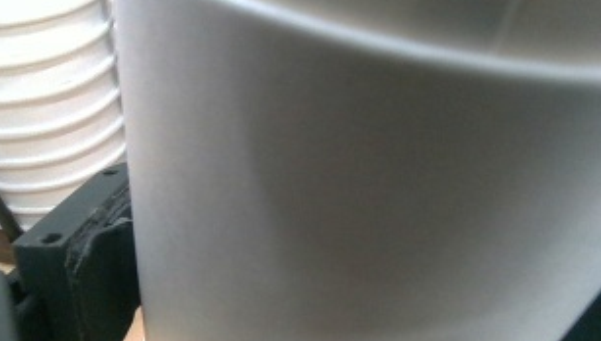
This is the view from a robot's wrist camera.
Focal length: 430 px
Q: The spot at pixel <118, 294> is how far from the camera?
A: That's 8.0 cm.
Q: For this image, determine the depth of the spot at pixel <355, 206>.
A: It's about 4.1 cm away.
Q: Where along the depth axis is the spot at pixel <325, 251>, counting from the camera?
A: Looks like 4.4 cm.
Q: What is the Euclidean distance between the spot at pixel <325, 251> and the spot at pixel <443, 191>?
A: That's roughly 1.4 cm.
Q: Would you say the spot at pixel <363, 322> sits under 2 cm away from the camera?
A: No
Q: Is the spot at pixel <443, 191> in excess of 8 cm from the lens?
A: No
